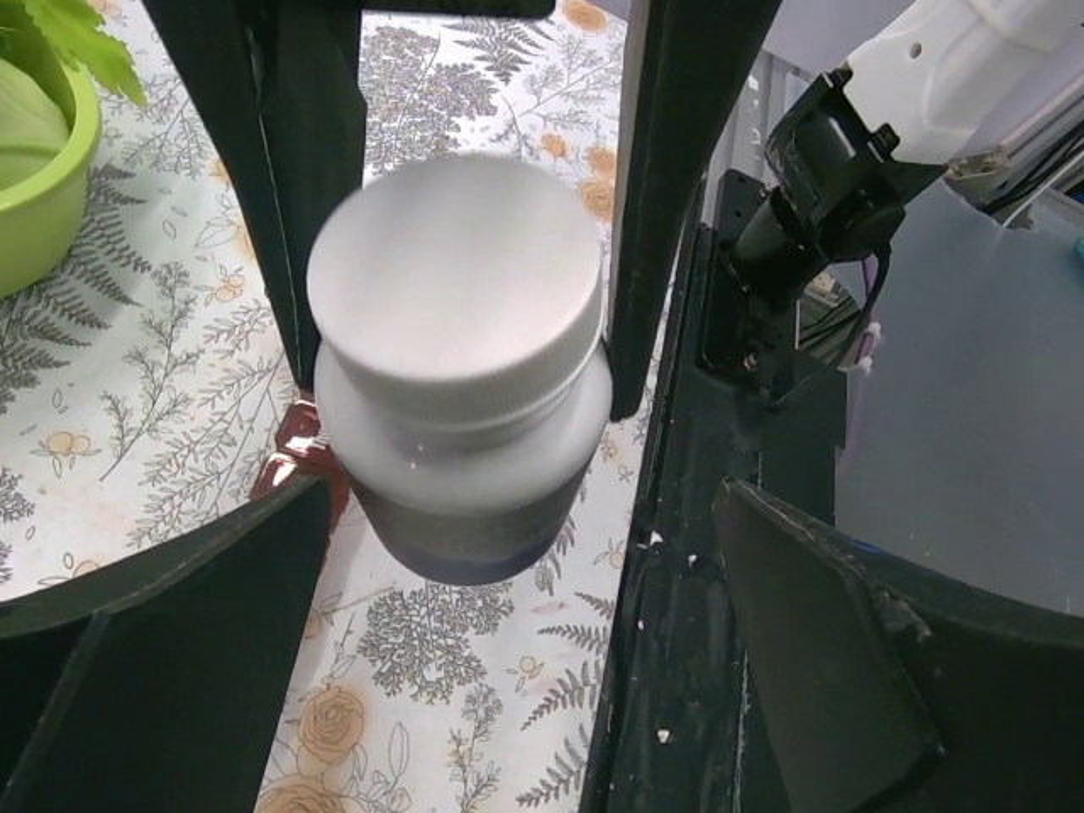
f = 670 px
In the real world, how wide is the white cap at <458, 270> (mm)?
~37 millimetres
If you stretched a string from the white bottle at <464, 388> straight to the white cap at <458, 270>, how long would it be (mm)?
~17 millimetres
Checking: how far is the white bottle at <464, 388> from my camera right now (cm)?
~7.9 centimetres
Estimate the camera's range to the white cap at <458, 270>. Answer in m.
~0.085 metres
